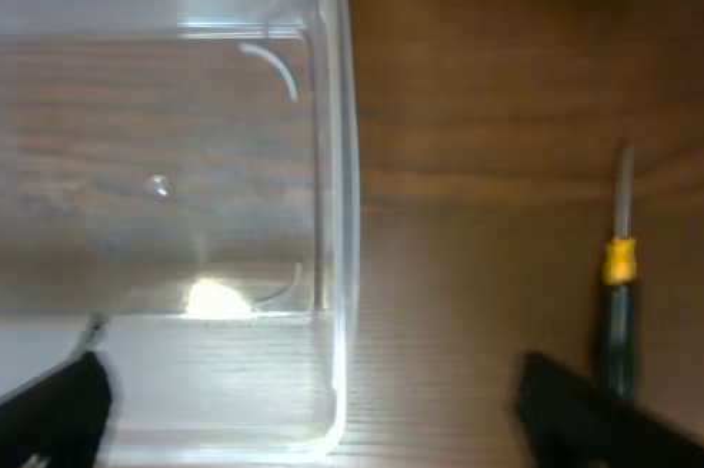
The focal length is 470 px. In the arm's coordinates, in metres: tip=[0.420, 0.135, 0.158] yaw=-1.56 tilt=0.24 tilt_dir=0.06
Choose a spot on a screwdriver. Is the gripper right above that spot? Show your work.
Screwdriver: at (617, 321)
Going straight down, the gripper lands at: (314, 225)
Error right in the picture ≈ 0.166 m
Error up in the picture ≈ -0.049 m
Picture right, in the arm's axes = (cos(yaw), sin(yaw)) = (cos(-1.56), sin(-1.56)) = (0.011, -1.000)
Picture up, in the arm's axes = (-sin(yaw), cos(yaw)) = (1.000, 0.011)
Move = error right × picture right + error up × picture up = 0.166 × (0.011, -1.000) + (-0.049) × (1.000, 0.011) = (-0.047, -0.167) m
Goal = tip + move = (0.420, 0.135) + (-0.047, -0.167) = (0.373, -0.032) m
Distance to move = √((-0.047)² + (-0.167)²) = 0.173 m
Lined up (within 0.02 m)? 0.173 ≥ 0.02, so no
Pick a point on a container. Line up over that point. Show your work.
Container: at (109, 163)
Going straight down, the gripper lands at: (314, 225)
Error right in the picture ≈ -0.114 m
Error up in the picture ≈ 0.034 m
Picture right, in the arm's axes = (cos(yaw), sin(yaw)) = (cos(-1.56), sin(-1.56)) = (0.011, -1.000)
Picture up, in the arm's axes = (-sin(yaw), cos(yaw)) = (1.000, 0.011)
Move = error right × picture right + error up × picture up = -0.114 × (0.011, -1.000) + 0.034 × (1.000, 0.011) = (0.033, 0.114) m
Goal = tip + move = (0.420, 0.135) + (0.033, 0.114) = (0.453, 0.249) m
Distance to move = √(0.033² + 0.114²) = 0.119 m
Already lined up (within 0.02 m)? 0.119 ≥ 0.02, so no
